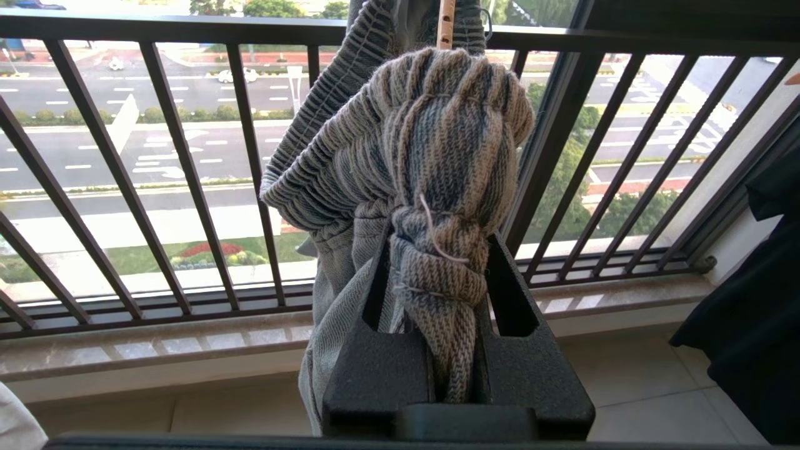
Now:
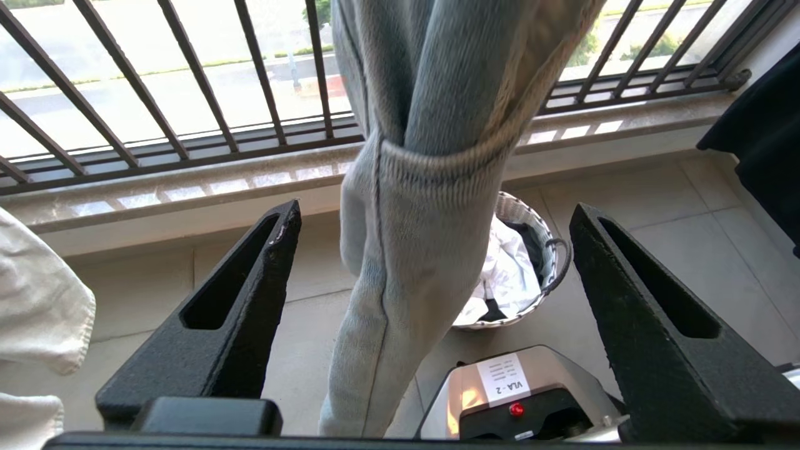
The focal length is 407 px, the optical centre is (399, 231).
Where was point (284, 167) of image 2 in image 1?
[279, 325]
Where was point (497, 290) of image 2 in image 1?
out of view
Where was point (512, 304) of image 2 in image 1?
out of view
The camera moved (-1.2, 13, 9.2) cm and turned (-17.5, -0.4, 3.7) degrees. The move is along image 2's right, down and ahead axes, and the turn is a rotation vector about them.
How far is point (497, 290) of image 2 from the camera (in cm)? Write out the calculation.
Match in image 1: out of view, so can't triangulate
Estimated depth: about 101.4 cm
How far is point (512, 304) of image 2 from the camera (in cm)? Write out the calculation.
Match in image 1: out of view, so can't triangulate
Estimated depth: about 100.6 cm
